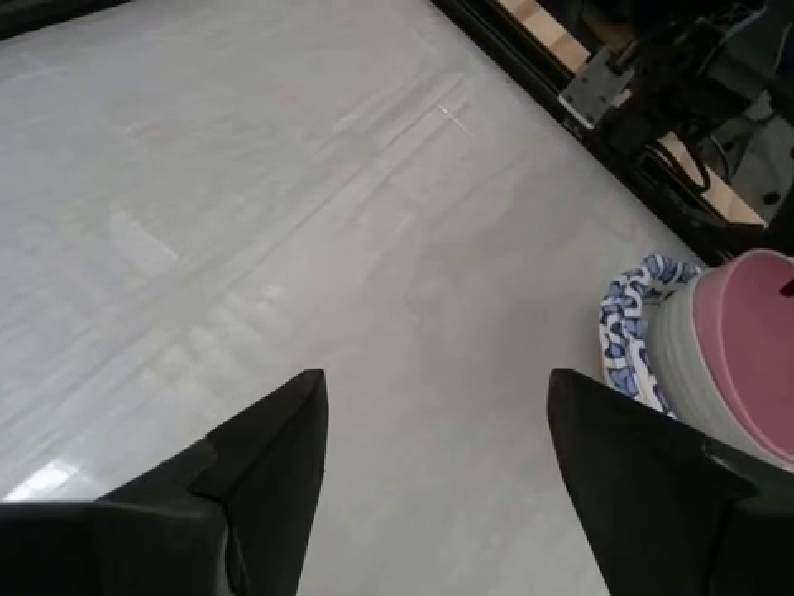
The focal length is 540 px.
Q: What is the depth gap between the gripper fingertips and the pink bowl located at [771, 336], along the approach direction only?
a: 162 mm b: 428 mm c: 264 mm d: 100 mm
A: c
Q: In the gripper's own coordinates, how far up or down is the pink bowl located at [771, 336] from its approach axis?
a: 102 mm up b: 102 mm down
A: b
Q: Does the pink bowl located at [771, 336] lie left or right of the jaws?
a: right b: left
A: a
